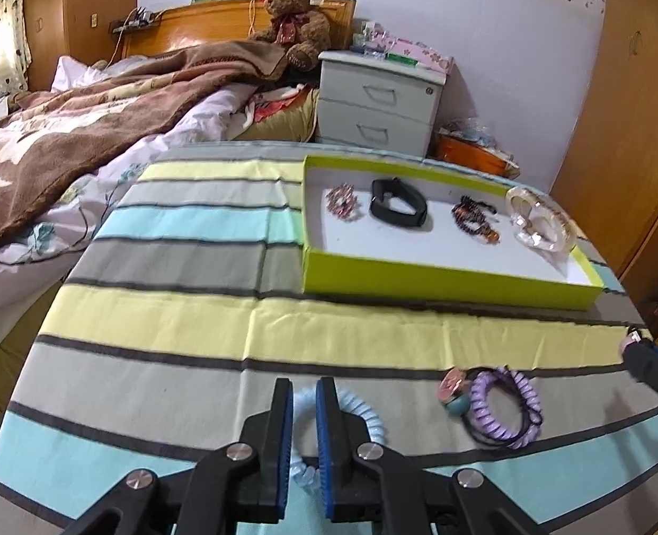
Operator: Determine whether the surface at x=141, y=481 is located at a distance greater than 10 cm from the camera. (Y/N)
Robot: N
Operator: 9.2 cm: is the surface at x=352, y=313 farther than that from the camera? (Y/N)
Robot: Y
Operator: Give the depth of the surface at x=51, y=472 relative to the camera. I need it in centimetres.
Robot: 9 cm
Operator: Give me the range from the camera to the surface at x=462, y=63. I need it in centimetres.
Robot: 110 cm
Operator: closest to cam between the surface at x=513, y=355 and the surface at x=187, y=414?
Robot: the surface at x=187, y=414
Operator: The surface at x=441, y=450: more than 8 cm from the lens or not? (Y/N)
Robot: Y
Operator: Estimate the real-world distance between the surface at x=187, y=414 and the surface at x=462, y=63. I need it in centimetres.
Robot: 150 cm
